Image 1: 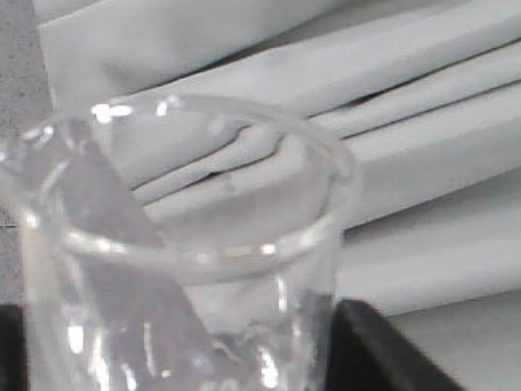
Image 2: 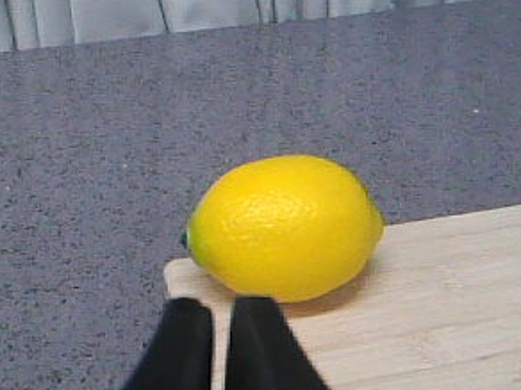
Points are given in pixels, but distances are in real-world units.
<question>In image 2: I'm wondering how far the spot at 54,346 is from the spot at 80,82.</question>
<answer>About 10.8 in.</answer>
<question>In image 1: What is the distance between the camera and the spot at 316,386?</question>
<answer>About 4.3 in.</answer>
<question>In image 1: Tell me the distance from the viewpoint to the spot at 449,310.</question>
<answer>About 22.4 in.</answer>
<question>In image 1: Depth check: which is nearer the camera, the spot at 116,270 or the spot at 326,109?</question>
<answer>The spot at 116,270.</answer>
